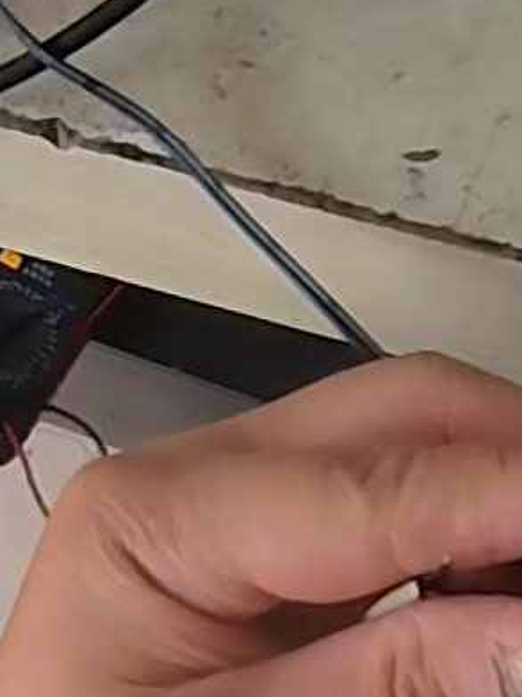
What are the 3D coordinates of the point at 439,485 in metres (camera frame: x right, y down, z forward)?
(0.023, 0.018, 0.136)

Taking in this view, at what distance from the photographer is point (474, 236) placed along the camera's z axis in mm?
211

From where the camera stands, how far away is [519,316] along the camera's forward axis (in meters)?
0.238

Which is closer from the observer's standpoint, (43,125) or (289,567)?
(289,567)

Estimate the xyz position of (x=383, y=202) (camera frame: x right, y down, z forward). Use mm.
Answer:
(25, -30, 211)

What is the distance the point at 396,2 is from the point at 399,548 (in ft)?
0.438

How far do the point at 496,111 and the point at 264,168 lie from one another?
5.1 cm

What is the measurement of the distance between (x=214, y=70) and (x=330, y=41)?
2.6 centimetres

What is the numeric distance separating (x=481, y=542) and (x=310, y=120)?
11.0 cm

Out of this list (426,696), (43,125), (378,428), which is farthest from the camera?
(43,125)

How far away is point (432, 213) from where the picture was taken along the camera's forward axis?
0.211 m

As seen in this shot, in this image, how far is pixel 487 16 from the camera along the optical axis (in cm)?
22.3

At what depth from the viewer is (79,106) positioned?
0.687ft

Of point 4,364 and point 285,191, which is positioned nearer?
point 285,191

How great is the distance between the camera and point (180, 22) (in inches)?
8.54

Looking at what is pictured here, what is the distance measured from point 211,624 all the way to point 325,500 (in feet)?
0.083

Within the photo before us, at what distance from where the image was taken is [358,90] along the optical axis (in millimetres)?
217

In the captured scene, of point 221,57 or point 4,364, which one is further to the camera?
point 4,364

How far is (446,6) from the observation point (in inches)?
8.76

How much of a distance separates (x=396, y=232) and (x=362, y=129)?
0.023 meters

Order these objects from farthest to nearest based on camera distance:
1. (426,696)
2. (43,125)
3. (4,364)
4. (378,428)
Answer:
(4,364) > (43,125) > (378,428) > (426,696)

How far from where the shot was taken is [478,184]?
0.214 meters

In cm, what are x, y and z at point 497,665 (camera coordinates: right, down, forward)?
(2.9, 3.9, 12.8)
